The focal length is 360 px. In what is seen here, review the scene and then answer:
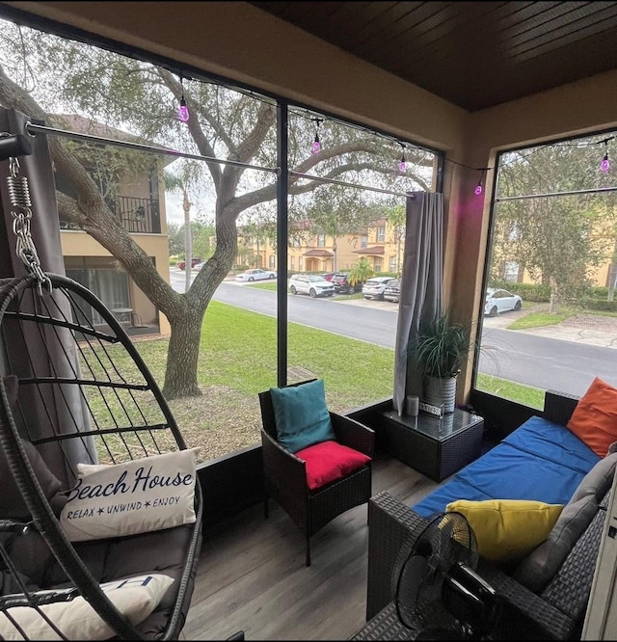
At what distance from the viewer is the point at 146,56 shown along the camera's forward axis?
180 centimetres

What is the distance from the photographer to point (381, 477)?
109 inches

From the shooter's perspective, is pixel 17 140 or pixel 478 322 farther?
pixel 478 322

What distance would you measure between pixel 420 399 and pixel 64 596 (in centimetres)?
266

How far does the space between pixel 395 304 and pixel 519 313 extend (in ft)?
3.45

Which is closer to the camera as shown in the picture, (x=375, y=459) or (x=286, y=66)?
(x=286, y=66)

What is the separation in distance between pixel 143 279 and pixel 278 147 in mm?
1228

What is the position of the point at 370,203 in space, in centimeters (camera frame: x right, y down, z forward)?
(52, -98, 303)

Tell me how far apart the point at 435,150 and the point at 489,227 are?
81cm

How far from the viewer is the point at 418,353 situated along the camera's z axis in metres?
2.98

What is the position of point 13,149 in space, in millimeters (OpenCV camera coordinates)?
(-930, -540, 1139)

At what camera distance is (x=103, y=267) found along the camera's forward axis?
7.10 feet

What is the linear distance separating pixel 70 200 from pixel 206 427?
1.77 metres

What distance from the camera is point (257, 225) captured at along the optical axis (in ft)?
8.78

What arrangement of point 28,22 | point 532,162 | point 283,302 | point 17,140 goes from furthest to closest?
point 532,162
point 283,302
point 28,22
point 17,140

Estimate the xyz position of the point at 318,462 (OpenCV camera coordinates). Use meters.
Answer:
(0.06, 0.85, 2.17)

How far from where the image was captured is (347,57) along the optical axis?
209 centimetres

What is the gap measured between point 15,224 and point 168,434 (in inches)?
71.6

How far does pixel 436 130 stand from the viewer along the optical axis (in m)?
2.80

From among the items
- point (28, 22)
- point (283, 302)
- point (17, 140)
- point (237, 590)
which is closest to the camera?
point (17, 140)

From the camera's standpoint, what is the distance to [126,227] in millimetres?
2262

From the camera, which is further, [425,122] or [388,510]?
[425,122]

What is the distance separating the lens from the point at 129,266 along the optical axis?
231 cm
